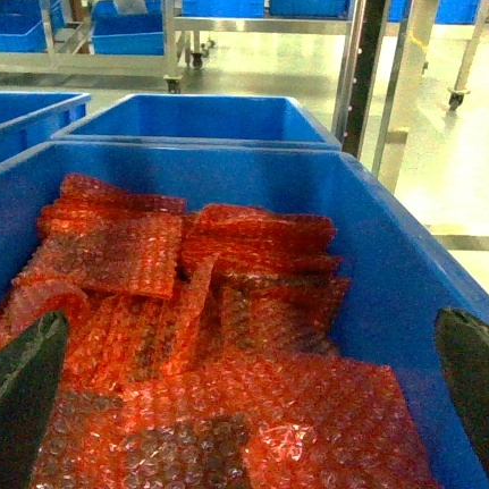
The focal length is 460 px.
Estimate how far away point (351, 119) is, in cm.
77.7
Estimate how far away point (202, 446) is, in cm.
22.2
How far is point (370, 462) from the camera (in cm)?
21.1
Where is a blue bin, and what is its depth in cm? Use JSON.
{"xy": [160, 119], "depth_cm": 96.7}
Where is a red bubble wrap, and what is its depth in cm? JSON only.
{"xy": [120, 256], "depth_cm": 40.1}
